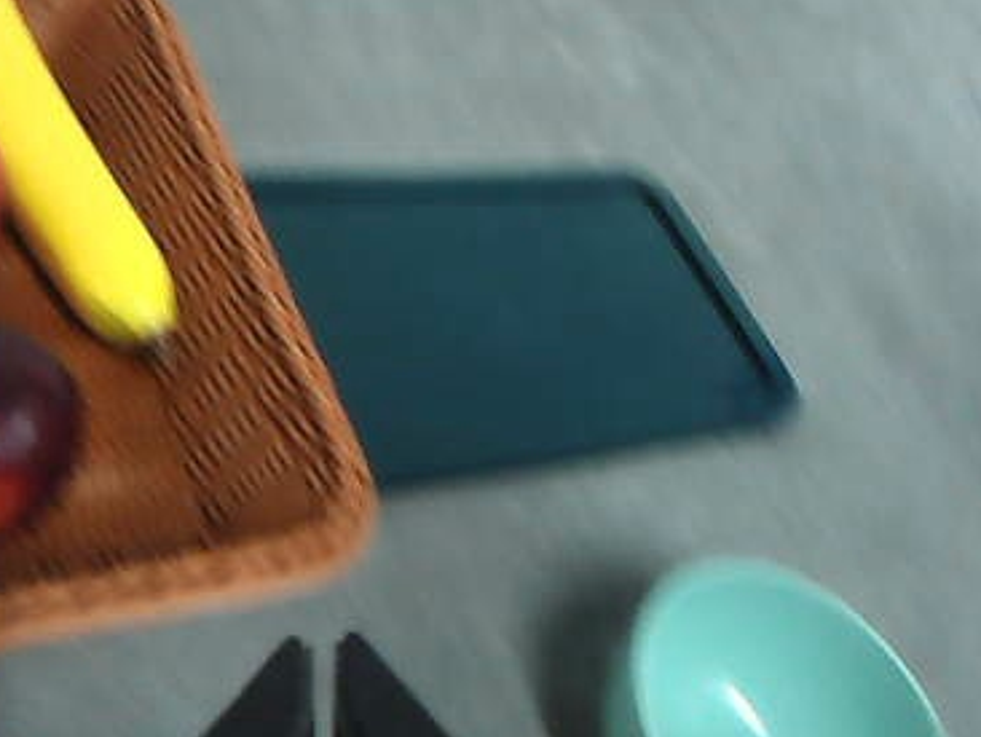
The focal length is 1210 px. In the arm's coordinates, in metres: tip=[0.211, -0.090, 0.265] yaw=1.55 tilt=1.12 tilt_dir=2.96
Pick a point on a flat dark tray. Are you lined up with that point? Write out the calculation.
Flat dark tray: at (507, 325)
Going straight down, the gripper lands: below the image
Offset right in the image ~ 0.160 m
Offset up in the image ~ 0.318 m
Image right, in the arm's axes = (cos(yaw), sin(yaw)) = (cos(1.55), sin(1.55)) = (0.021, 1.000)
Image up, in the arm's axes = (-sin(yaw), cos(yaw)) = (-1.000, 0.021)
Move = offset right * image right + offset up * image up = 0.160 * (0.021, 1.000) + 0.318 * (-1.000, 0.021) = (-0.315, 0.167) m
Target = tip + move = (0.211, -0.090) + (-0.315, 0.167) = (-0.104, 0.077) m
Distance to move = sqrt((-0.315)**2 + 0.167**2) = 0.357 m
Lined up (within 0.02 m)? 0.357 >= 0.02, so no
